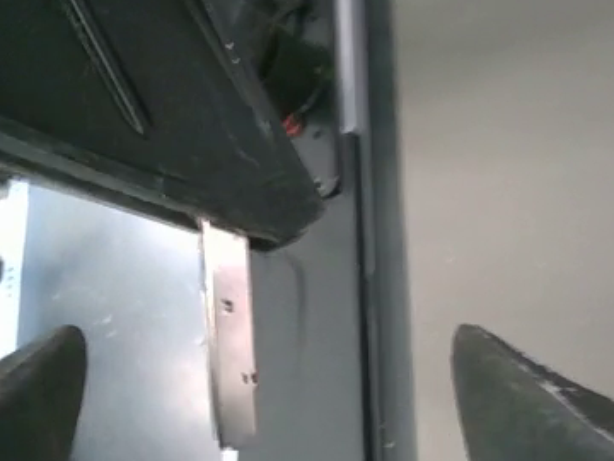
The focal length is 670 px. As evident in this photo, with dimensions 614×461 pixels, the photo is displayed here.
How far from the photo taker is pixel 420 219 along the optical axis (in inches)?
18.20

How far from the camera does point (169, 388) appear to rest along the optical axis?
0.590 m

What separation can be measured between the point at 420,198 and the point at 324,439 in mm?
183

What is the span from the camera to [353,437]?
45.9 centimetres

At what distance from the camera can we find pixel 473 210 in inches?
17.25

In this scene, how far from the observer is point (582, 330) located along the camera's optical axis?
382 millimetres

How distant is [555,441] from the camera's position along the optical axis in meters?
0.095

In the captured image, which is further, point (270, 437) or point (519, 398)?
point (270, 437)

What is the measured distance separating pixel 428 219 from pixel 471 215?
31 mm

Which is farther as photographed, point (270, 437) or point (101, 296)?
point (101, 296)

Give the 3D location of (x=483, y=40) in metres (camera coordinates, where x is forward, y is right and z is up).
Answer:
(0.455, 0.118, 0.128)

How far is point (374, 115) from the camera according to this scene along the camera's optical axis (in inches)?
19.79

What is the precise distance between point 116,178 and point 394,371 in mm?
359

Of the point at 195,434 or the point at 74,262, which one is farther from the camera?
the point at 74,262

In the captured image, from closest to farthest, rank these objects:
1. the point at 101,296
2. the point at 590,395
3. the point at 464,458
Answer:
the point at 590,395
the point at 464,458
the point at 101,296

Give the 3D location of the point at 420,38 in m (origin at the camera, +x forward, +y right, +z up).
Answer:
(0.488, 0.082, 0.138)

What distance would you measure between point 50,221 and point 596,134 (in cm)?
60.0

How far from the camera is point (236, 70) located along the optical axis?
0.131 metres

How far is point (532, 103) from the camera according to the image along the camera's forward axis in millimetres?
425

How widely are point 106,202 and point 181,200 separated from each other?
0.078ft

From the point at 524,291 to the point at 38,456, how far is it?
1.121ft

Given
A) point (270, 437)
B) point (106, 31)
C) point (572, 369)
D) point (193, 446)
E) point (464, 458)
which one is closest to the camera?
point (106, 31)

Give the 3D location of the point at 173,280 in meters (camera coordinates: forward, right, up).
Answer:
(0.613, -0.124, -0.047)
